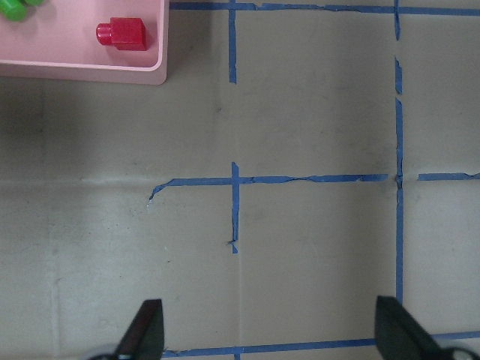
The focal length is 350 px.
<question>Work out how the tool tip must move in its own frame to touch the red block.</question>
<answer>15.8 cm to the left, 20.9 cm up, 30.1 cm forward.</answer>
